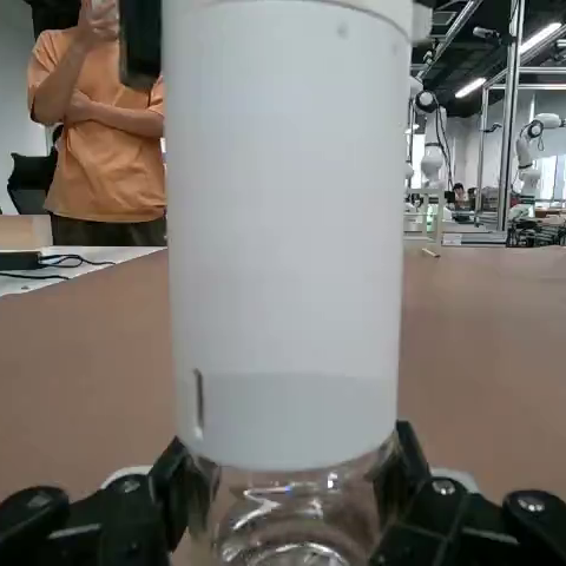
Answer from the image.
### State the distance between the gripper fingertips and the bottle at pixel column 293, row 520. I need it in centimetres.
4.4 cm

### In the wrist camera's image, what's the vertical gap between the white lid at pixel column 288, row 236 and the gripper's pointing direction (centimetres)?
up 6.9 cm

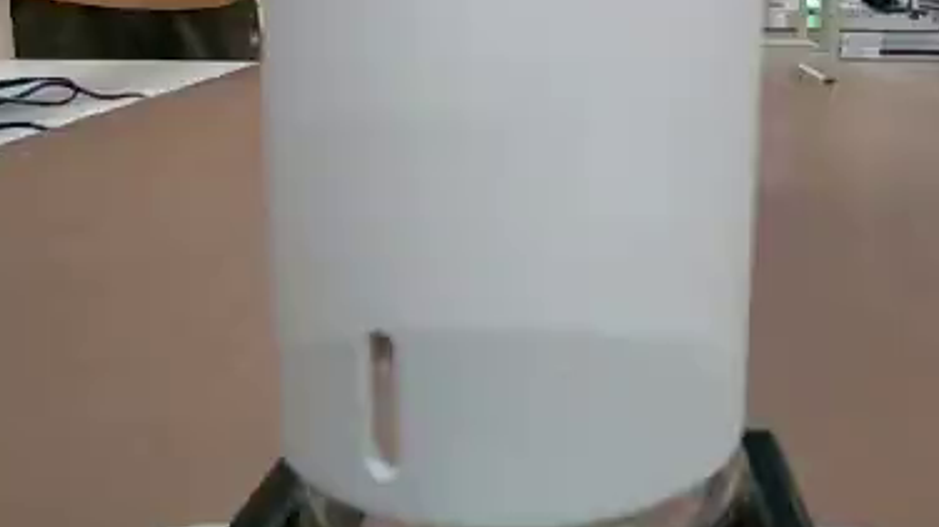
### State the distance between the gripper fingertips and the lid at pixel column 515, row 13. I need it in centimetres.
8.9 cm

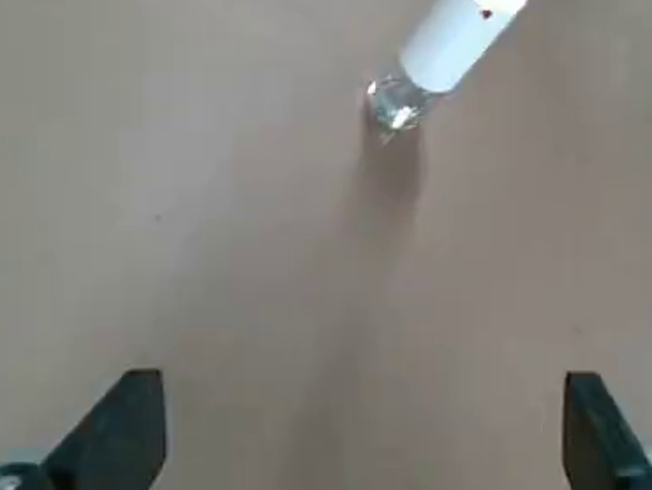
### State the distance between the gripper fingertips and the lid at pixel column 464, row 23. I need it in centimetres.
40.4 cm

